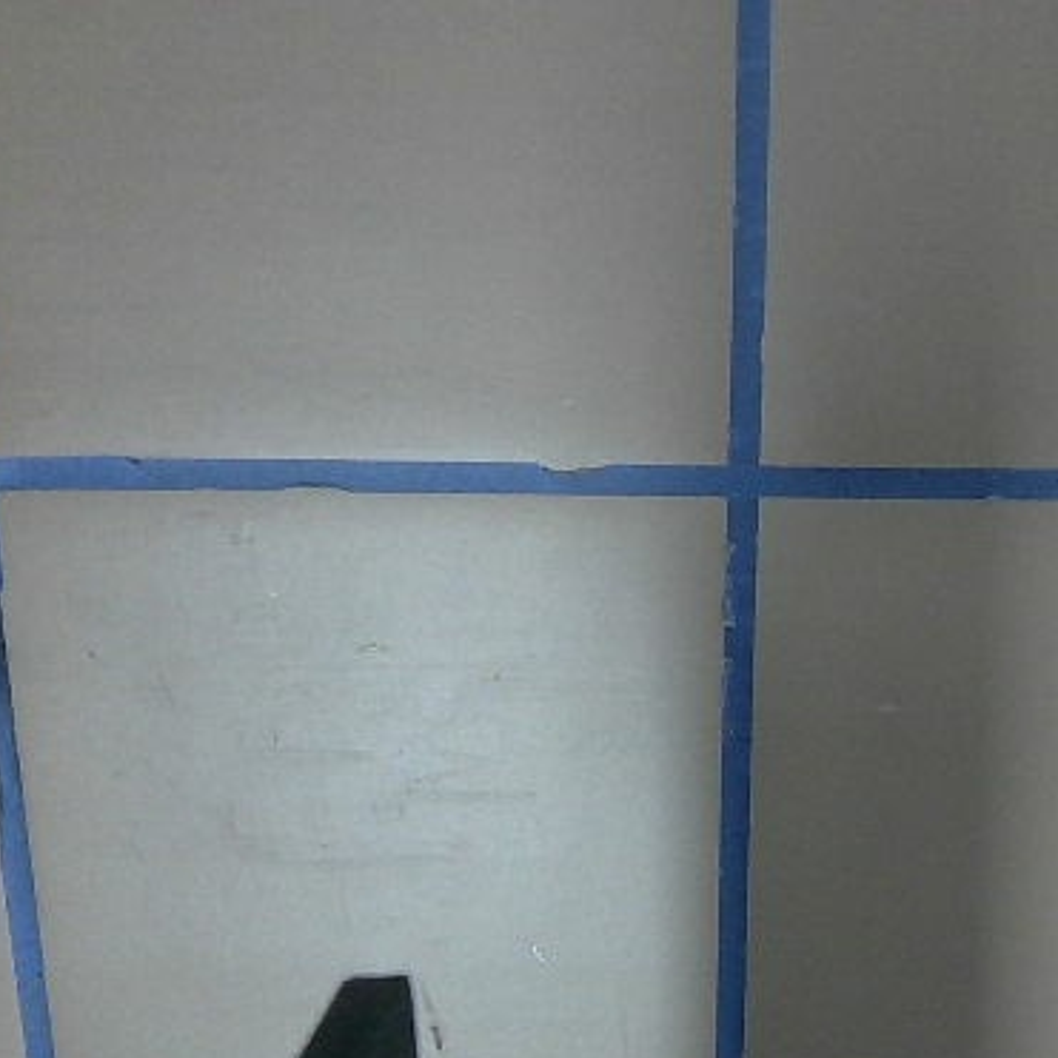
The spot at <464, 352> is 0 mm above the table.
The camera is 424 mm above the table.
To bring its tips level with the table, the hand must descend 279 mm.
